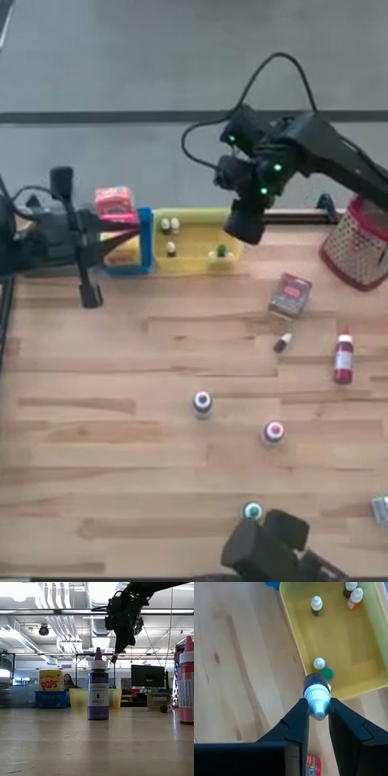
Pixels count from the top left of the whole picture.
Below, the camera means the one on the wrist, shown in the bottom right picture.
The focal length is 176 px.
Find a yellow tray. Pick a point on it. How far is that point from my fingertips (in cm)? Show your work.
Where the fingertips would meet: pixel (322, 708), depth ≈ 10.9 cm
Yellow tray: pixel (370, 642), depth ≈ 29.4 cm
Ahead = object depth − fingertip depth = 29.4 − 10.9 = 18.5 cm
Right of the fingertips ≈ 10.0 cm
Down from the fingertips ≈ -8.0 cm
Total distance = √(ahead² + right² + down²) = √(18.5² + 10.0² + (-8.0)²) = 22.5 cm
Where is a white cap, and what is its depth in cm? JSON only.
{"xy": [318, 696], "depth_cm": 10.3}
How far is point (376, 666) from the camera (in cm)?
29.3
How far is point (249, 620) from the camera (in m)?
0.314
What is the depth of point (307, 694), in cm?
10.8
